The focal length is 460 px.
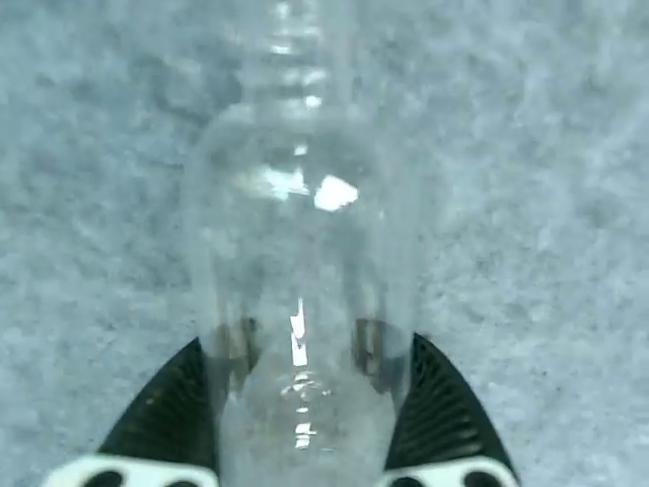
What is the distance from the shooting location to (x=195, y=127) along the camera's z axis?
9.0cm

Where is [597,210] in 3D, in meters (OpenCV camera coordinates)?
(0.051, -0.007, 0.089)

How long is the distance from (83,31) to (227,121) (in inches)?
1.22

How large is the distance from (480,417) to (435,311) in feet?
0.10

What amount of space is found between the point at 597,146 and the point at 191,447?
0.11 metres

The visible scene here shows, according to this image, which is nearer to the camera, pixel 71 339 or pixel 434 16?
pixel 434 16

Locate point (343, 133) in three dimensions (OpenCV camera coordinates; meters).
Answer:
(0.002, -0.026, 0.107)

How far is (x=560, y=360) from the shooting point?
0.349 feet

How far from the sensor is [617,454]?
0.12m

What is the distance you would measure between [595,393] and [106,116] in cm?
12.4

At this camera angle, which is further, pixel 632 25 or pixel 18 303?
pixel 18 303

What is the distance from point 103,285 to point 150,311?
0.040ft

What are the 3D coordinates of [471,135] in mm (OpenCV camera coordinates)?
(25, -20, 85)

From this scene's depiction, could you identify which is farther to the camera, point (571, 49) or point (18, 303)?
point (18, 303)

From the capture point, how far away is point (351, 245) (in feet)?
0.39

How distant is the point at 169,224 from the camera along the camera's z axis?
0.323ft

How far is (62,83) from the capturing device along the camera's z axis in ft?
0.28

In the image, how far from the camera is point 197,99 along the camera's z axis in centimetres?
8.6

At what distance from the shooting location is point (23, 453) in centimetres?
13.8

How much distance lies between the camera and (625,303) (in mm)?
98

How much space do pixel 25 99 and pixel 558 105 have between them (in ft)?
0.33
